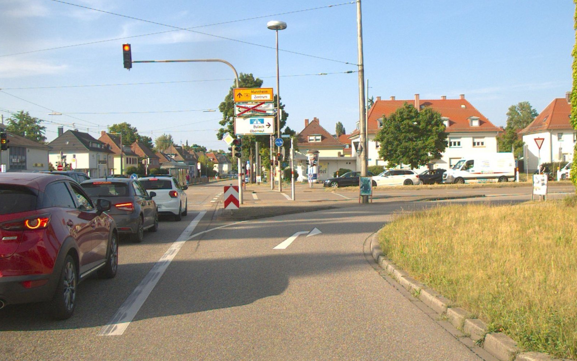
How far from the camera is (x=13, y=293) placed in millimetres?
5539

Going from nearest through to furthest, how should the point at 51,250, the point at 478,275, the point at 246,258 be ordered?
the point at 51,250 → the point at 478,275 → the point at 246,258

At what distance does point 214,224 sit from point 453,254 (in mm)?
10037

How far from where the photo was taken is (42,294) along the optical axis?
19.3 feet

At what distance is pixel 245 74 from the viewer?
78.8m

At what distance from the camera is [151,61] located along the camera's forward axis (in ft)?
96.2

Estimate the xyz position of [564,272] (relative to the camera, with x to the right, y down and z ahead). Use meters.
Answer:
(3.51, 1.11, 7.33)

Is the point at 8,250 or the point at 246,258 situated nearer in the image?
the point at 8,250

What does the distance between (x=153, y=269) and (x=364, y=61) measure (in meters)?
20.9

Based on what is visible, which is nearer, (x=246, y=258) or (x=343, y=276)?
(x=343, y=276)

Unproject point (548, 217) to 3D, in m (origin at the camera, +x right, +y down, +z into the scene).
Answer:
(6.84, 0.94, 15.18)

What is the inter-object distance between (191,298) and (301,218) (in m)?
12.6

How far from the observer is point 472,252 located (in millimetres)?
9297

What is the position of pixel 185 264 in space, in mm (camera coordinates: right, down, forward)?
(-1802, 1404, 10365)

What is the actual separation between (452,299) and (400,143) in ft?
212

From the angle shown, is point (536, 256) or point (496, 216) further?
point (496, 216)

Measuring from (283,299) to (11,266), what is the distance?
10.2 ft

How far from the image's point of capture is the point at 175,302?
284 inches

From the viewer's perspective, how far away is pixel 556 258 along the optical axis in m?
8.17

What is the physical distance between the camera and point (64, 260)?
19.8 feet

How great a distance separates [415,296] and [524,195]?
26663 mm

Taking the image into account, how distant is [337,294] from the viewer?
24.9 ft

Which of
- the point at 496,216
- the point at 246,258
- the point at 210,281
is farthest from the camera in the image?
the point at 496,216
